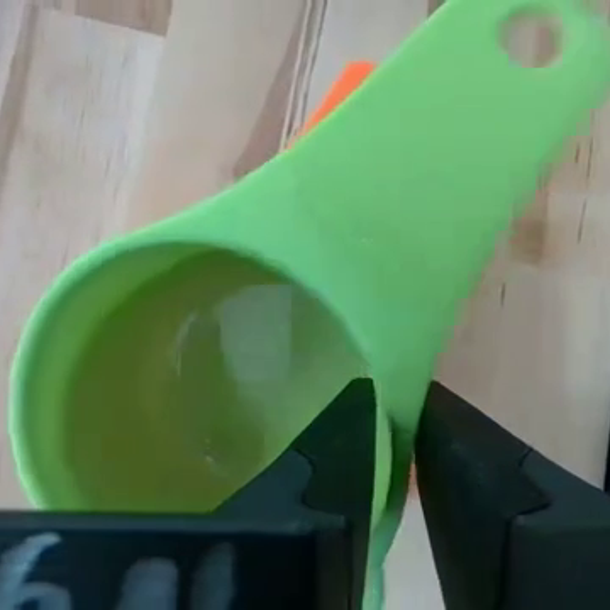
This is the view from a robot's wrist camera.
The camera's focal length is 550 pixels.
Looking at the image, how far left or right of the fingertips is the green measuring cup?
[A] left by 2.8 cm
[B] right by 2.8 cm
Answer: A
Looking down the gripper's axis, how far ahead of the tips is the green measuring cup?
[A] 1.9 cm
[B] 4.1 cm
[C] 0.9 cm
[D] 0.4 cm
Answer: B
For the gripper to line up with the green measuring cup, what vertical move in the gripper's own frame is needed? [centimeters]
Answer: up by 1.0 cm
